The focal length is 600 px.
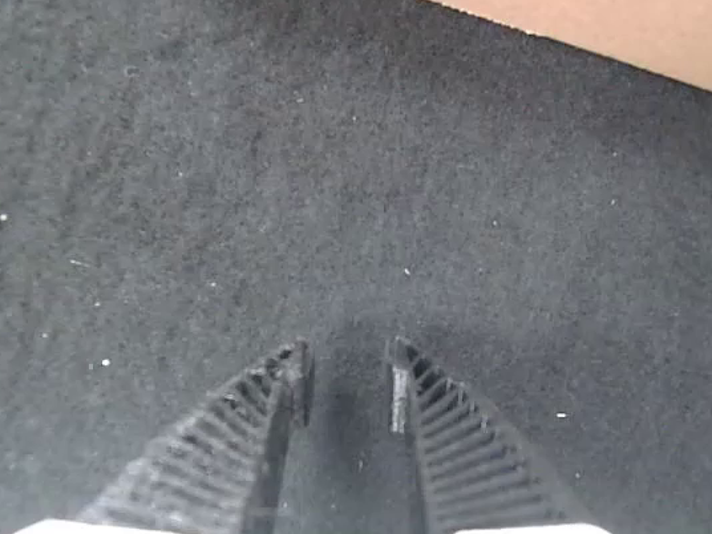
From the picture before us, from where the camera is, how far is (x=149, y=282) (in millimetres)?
139

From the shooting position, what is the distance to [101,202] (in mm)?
140

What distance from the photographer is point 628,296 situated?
0.14 m

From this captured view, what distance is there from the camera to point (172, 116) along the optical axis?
0.464 ft

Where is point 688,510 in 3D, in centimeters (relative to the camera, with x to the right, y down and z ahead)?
(7.7, 5.7, 13.9)

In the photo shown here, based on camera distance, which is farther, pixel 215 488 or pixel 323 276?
pixel 323 276

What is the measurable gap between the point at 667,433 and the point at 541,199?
0.203 ft

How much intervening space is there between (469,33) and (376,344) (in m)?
0.08

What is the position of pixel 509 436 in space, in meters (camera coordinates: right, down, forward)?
(0.025, 0.028, 0.098)

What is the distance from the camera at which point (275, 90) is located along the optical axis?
0.468ft

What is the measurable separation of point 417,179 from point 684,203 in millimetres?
64

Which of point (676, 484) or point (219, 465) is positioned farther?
point (676, 484)

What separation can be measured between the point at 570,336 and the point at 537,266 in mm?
18

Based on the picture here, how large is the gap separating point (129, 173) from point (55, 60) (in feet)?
0.10

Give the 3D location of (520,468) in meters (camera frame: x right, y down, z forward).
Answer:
(0.025, 0.031, 0.092)

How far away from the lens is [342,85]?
0.14 m

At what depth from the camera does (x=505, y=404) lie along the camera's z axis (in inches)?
5.47

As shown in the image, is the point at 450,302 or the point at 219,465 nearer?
the point at 219,465

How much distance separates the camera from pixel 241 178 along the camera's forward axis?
14.1 cm

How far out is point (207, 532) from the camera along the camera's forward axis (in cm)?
7.9

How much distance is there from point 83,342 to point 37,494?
0.113ft
